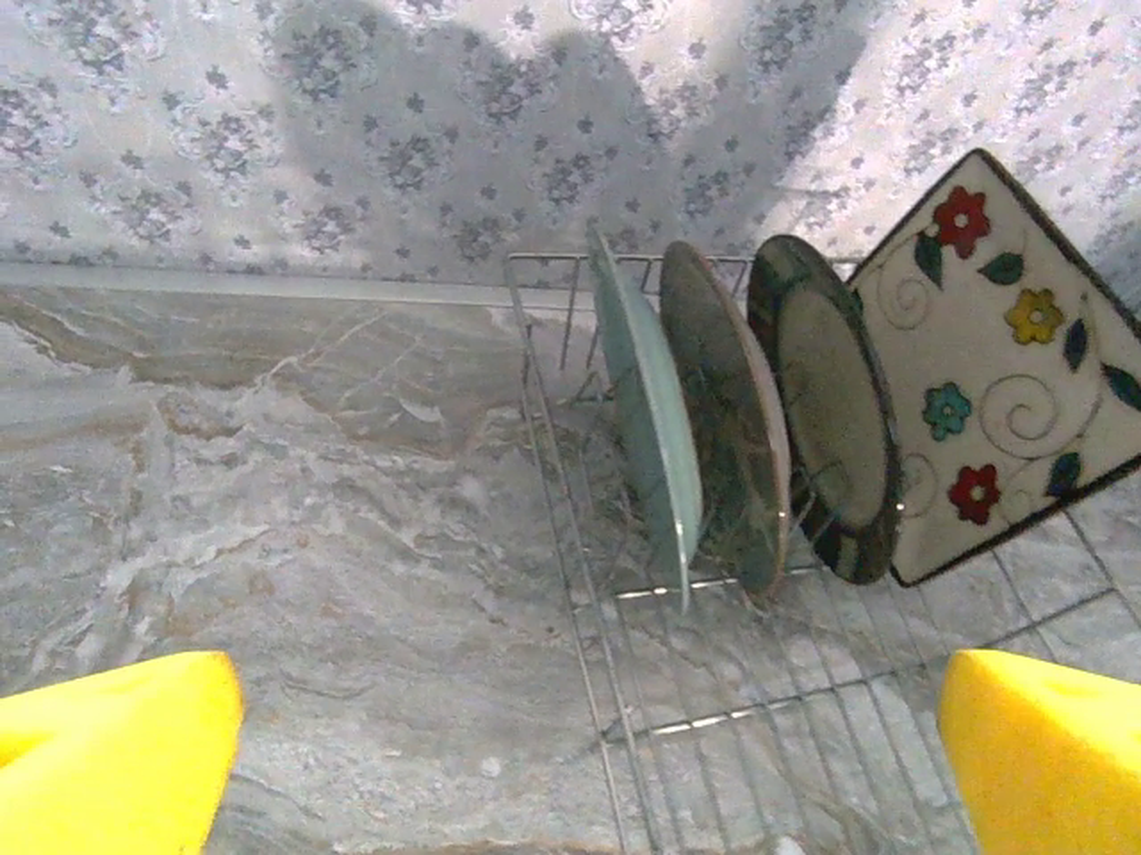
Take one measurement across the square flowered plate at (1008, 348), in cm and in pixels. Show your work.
True size ≈ 23.0 cm
Edges: (970, 154), (1029, 524)
Size in the image = √((1029 − 970)² + (524 − 154)²) = 375 px
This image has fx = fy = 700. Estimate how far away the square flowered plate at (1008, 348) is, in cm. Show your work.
Depth = focal length × true size / size in the image = 700 × 23.0 / 375 = 42.9 cm
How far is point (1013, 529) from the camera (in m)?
0.41
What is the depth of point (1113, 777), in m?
0.06
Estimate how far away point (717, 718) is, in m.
0.43
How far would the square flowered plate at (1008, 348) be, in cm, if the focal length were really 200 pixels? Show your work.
Depth = focal length × true size / size in the image = 200 × 23.0 / 375 = 12.3 cm
